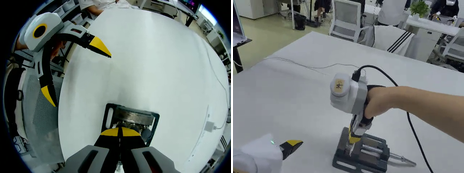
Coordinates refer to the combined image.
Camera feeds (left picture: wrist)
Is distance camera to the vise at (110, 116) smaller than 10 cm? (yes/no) No.
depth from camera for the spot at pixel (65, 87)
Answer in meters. Seen from the camera, the spot at pixel (65, 87) lies at a depth of 0.213 m.
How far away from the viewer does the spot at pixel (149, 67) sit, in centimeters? In this image, the depth of the spot at pixel (149, 67) is roughly 18.7 cm.
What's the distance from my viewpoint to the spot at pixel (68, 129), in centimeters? The spot at pixel (68, 129) lies at roughly 19.7 cm from the camera.
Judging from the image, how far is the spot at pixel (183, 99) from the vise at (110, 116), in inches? The vector from the spot at pixel (183, 99) to the vise at (110, 116) has a length of 8.4 in.
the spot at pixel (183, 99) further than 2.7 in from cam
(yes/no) Yes.
